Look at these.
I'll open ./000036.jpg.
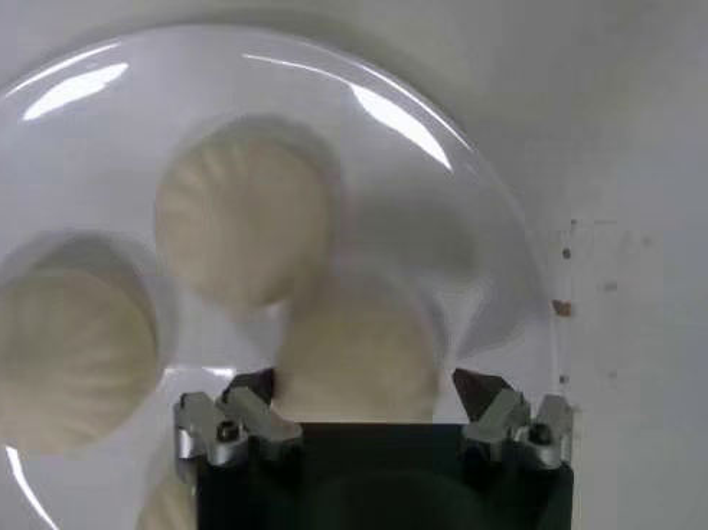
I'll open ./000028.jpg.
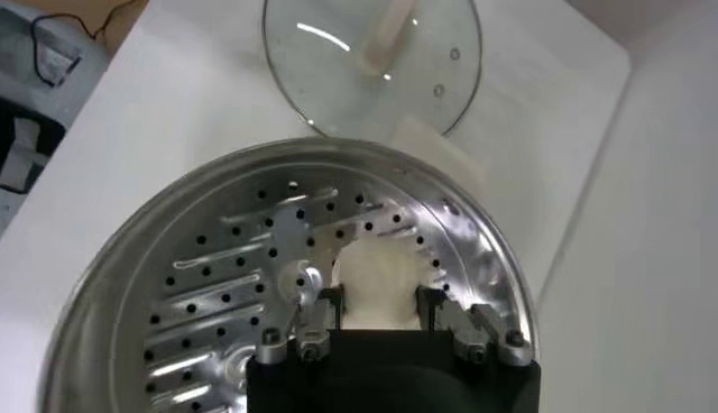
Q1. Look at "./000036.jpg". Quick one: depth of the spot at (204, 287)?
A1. Its depth is about 21.8 cm.

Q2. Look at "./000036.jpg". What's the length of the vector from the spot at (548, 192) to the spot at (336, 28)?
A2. Roughly 13.9 cm in a straight line.

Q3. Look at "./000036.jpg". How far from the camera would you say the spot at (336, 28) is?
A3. Its depth is about 23.8 cm.

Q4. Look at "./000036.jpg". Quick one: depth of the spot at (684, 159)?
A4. Estimated at 26.0 cm.

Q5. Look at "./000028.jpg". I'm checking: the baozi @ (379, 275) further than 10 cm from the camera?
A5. yes

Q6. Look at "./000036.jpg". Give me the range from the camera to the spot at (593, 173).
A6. I'd say 25.4 cm.

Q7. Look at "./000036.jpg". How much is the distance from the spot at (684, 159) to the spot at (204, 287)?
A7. Around 26.3 cm, point to point.

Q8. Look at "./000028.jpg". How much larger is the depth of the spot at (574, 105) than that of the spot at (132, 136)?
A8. About 14.5 cm further away.

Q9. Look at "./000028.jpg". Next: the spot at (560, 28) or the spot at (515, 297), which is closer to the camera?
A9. Going with the spot at (515, 297).

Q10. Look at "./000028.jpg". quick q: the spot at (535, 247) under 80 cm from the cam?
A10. yes

